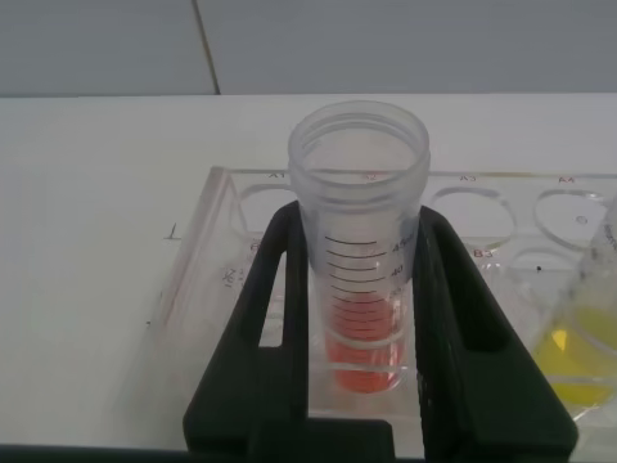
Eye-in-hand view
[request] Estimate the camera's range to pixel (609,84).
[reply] Pixel (609,84) sits about 11.8 inches away.
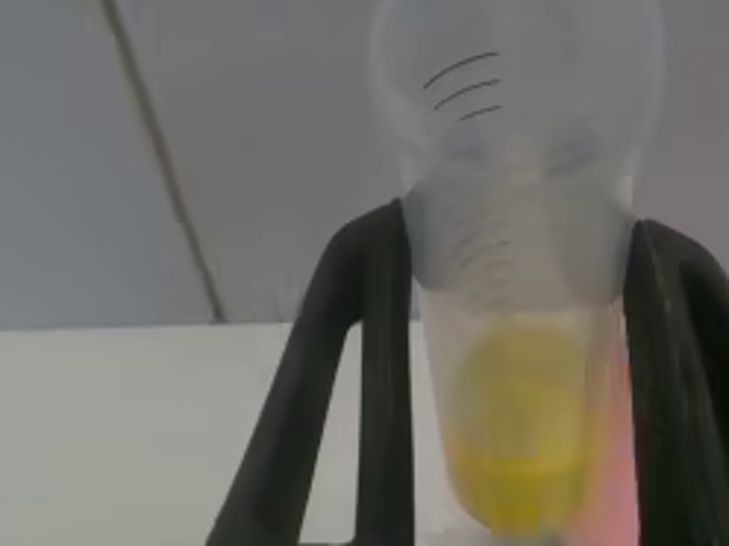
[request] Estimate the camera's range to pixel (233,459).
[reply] Pixel (233,459) sits about 15.2 inches away.
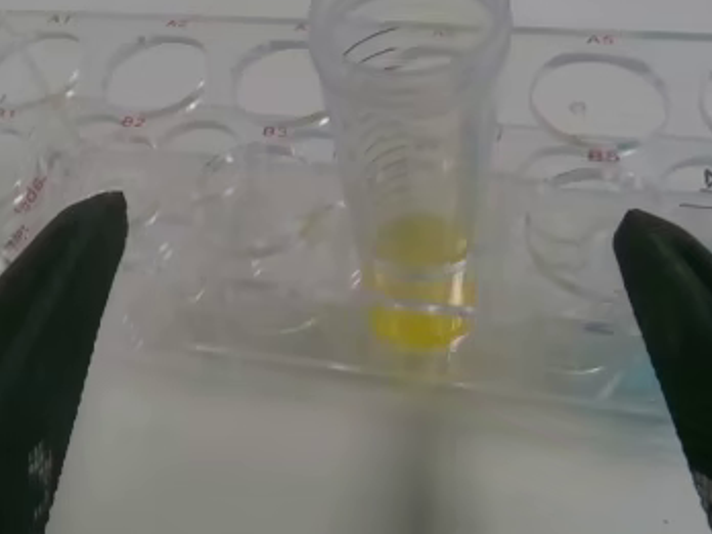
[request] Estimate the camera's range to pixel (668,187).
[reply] Pixel (668,187) sits about 8.8 inches away.
